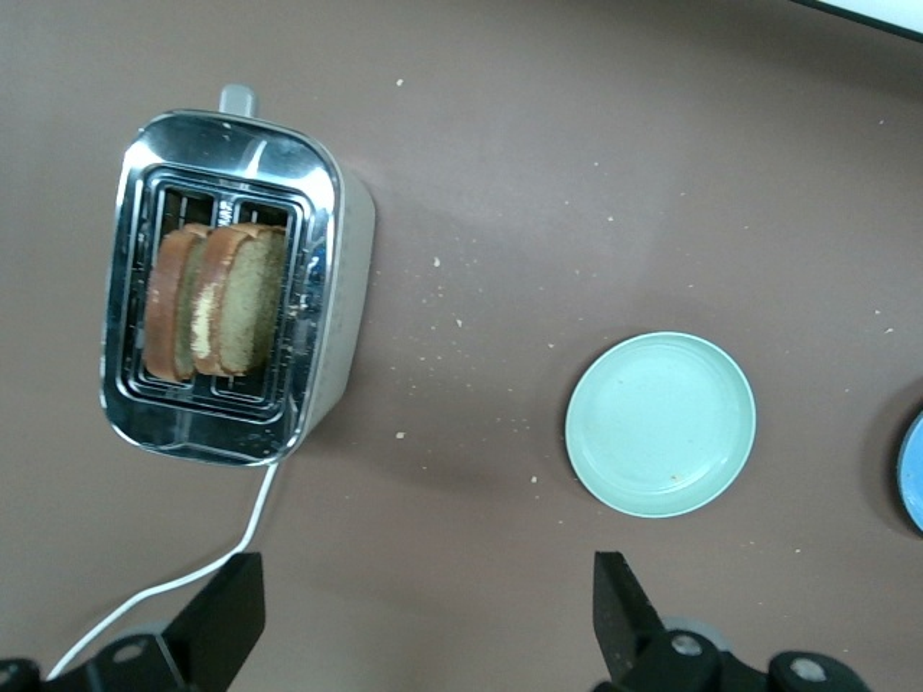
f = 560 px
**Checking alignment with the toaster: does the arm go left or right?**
left

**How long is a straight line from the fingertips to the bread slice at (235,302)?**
0.26 m

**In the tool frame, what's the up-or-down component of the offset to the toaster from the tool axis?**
0.17 m up

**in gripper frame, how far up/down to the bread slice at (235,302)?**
0.08 m up

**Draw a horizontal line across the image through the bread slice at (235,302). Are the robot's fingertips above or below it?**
below

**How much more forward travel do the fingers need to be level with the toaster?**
0.23 m

